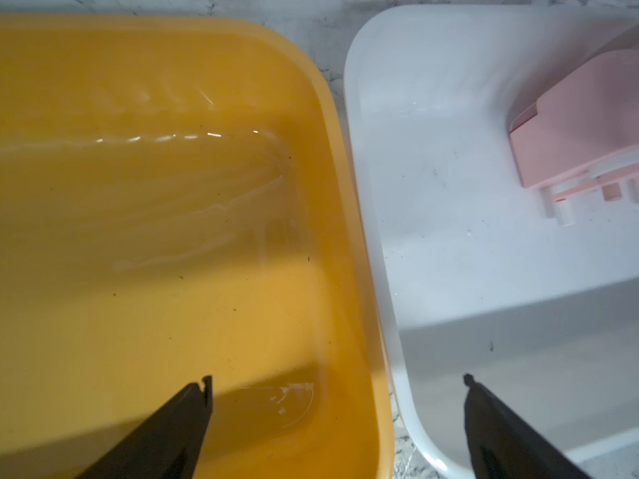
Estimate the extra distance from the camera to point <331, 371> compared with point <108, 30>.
Depth difference is 52 mm.
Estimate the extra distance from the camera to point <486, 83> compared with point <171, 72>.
Depth difference is 63 mm.
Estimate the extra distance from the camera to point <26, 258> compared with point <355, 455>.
Depth difference is 29 mm.
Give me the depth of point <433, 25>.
Close to 164 mm.
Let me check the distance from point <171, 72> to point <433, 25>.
It comes to 156 mm.
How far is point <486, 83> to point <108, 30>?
I'd say 252 mm.
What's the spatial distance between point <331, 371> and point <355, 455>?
Around 49 mm.
